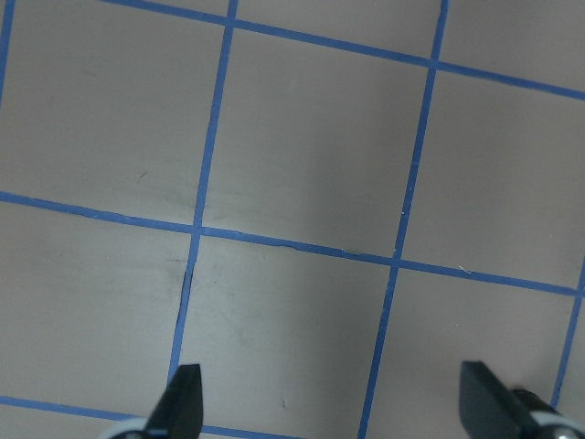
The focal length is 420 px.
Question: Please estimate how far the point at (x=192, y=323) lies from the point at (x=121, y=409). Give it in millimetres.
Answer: 134 mm

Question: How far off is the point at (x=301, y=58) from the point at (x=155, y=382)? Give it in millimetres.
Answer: 418 mm

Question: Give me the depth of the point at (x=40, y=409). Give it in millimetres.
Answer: 497 mm

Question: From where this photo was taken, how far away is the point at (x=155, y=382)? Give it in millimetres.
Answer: 503 mm

